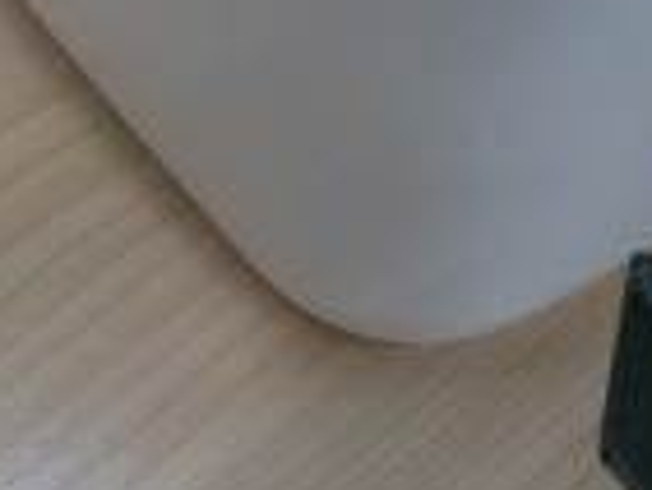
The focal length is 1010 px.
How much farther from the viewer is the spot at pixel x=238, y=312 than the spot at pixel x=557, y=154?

About 0.047 meters further away.

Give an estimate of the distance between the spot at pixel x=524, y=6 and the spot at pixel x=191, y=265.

Looks like 0.087 meters.

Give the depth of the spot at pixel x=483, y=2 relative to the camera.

About 0.107 meters.

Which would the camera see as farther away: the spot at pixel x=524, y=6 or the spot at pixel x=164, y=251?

The spot at pixel x=164, y=251, it's more distant.

